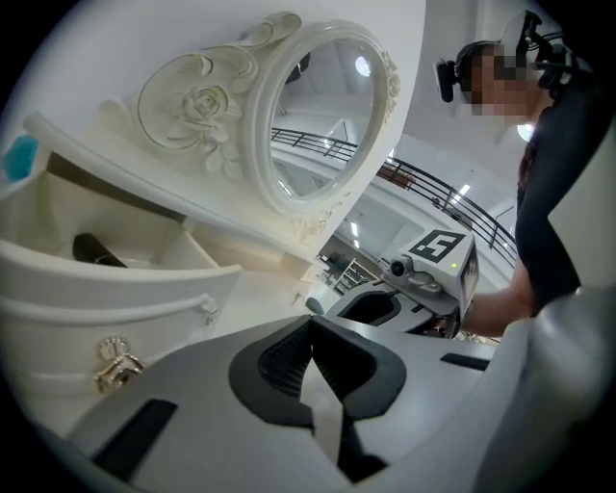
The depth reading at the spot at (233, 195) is 25.6 cm.
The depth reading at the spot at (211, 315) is 8.5 cm.
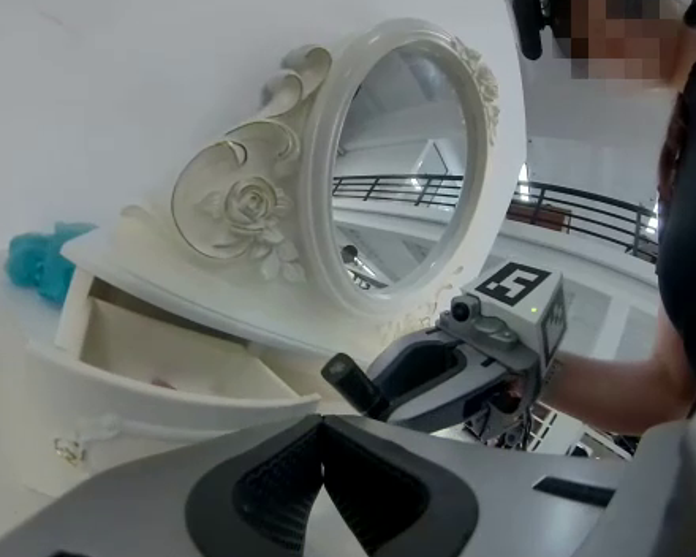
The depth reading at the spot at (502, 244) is 283.3 cm.
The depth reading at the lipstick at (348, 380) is 13.8 cm.
